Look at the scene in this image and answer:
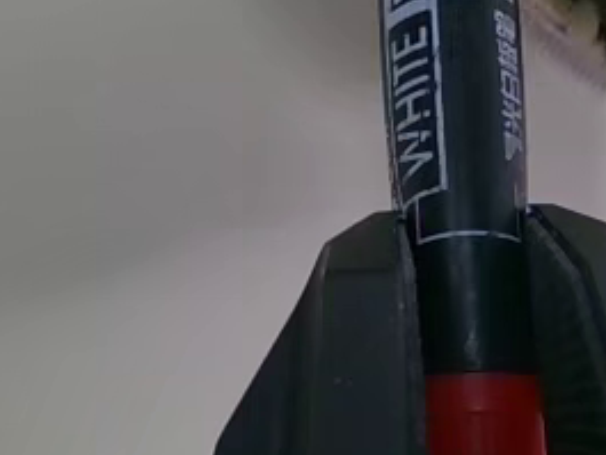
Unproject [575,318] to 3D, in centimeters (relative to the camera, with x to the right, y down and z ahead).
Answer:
(2.2, 0.8, 7.3)

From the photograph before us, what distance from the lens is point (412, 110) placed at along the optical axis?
10.0cm

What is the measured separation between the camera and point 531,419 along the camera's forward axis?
0.287ft

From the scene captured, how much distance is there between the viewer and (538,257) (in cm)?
8.6

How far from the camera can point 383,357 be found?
0.222 feet

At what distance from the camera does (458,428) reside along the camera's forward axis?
3.41 inches

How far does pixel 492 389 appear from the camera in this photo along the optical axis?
0.286ft

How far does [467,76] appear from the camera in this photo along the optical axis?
100mm

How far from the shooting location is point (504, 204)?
0.096 meters

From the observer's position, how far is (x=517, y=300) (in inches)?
3.59
